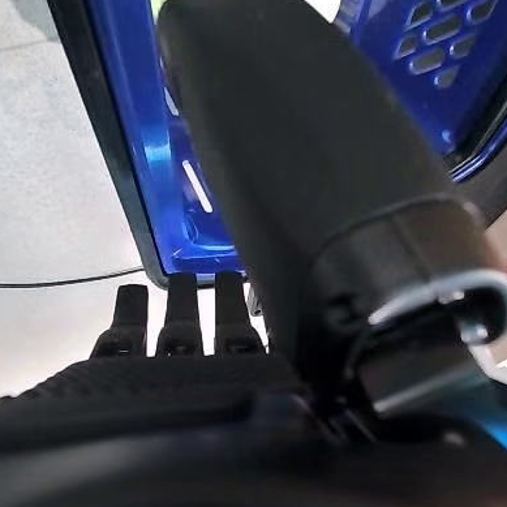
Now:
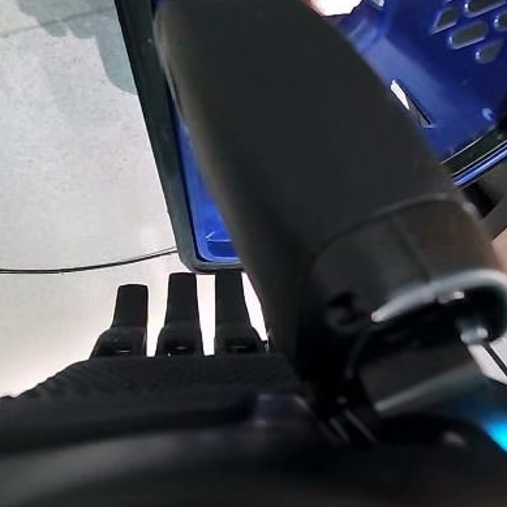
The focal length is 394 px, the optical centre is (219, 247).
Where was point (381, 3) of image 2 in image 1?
[347, 30]
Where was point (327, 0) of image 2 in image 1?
hidden
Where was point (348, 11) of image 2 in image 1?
hidden
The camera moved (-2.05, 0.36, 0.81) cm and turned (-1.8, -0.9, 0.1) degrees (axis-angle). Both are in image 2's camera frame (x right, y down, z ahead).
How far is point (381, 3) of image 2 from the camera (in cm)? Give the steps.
Match in image 1: (347, 30)
Lens distortion: small
Corrected for the turn = (347, 30) rotated by (1.8, 0.9, -0.1) degrees = (356, 12)
Disparity in x = 356 − 381 = -25 px
Pixels from centre = 356 − 219 = 137 px
Depth = (focal length × move right − pixels from centre × move ahead) ÷ disparity = (394 × (-2.05) − 137 × 0.81) ÷ (-25) = (-807.7 − 110.97) ÷ (-25) = -918.67 ÷ (-25) = 36.7 cm
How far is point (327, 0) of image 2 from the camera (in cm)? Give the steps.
Match in image 1: hidden, so can't triangulate
Depth by eye ≈ 34.2 cm
